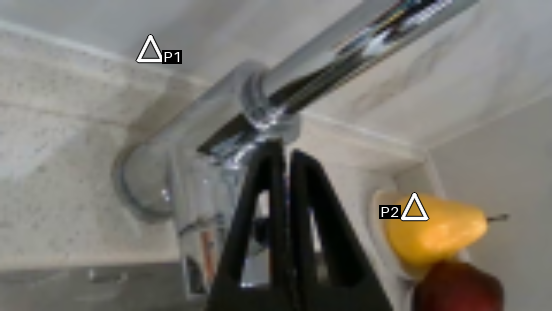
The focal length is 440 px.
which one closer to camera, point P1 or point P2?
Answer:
Point P1
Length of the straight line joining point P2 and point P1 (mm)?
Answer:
About 333 mm
